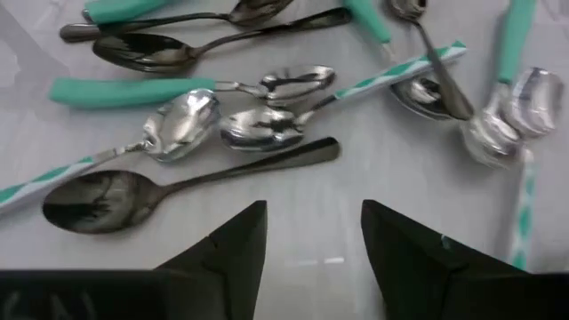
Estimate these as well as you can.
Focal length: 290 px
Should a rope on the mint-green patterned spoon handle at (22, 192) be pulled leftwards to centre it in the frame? No.
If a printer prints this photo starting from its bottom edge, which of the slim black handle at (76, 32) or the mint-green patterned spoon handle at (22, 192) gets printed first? The mint-green patterned spoon handle.
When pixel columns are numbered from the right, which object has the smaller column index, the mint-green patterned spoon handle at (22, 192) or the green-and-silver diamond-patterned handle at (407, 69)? The green-and-silver diamond-patterned handle.
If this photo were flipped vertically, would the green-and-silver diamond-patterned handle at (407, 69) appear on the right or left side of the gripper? Right.
